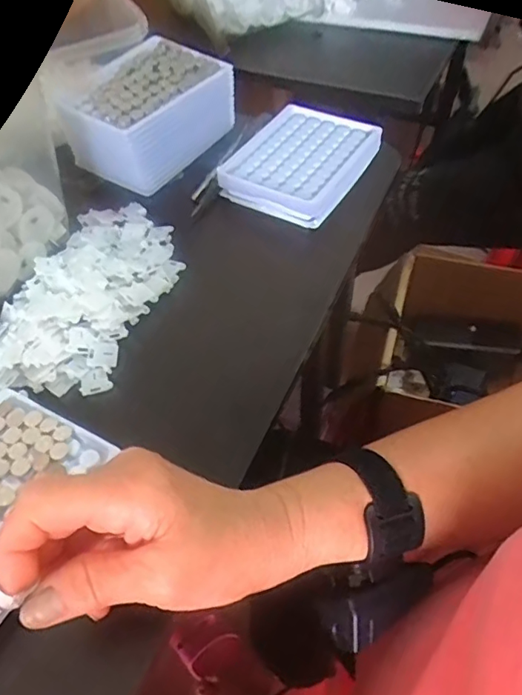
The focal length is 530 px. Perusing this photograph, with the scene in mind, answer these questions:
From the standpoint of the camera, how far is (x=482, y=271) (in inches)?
24.42

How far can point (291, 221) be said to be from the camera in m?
0.447

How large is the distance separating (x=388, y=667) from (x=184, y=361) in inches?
14.07

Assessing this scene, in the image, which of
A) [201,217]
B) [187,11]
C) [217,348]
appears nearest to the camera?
[201,217]

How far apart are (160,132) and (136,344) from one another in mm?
226

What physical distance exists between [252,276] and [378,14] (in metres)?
0.447

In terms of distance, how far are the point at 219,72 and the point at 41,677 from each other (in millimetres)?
472

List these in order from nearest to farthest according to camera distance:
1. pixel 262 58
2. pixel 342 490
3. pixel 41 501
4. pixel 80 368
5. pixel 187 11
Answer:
pixel 41 501 → pixel 342 490 → pixel 80 368 → pixel 187 11 → pixel 262 58

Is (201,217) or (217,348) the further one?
(217,348)

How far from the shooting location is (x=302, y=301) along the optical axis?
0.507 m

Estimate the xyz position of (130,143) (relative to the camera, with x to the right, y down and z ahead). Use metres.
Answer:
(-0.105, -0.165, 0.429)

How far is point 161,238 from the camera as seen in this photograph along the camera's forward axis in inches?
17.44

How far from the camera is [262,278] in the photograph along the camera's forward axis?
1.656 feet

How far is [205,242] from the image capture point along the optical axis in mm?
506

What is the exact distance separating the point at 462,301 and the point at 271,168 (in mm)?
348

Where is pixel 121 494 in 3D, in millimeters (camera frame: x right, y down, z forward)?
(-59, 62, 225)

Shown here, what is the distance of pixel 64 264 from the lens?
1.352 ft

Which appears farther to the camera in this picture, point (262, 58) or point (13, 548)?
point (262, 58)

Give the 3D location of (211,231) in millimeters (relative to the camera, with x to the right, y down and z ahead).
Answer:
(-46, -108, 497)

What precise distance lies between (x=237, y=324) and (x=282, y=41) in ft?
1.350

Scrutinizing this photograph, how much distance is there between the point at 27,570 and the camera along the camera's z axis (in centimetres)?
22.5

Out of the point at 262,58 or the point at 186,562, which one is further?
the point at 262,58

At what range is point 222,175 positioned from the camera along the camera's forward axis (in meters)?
0.448
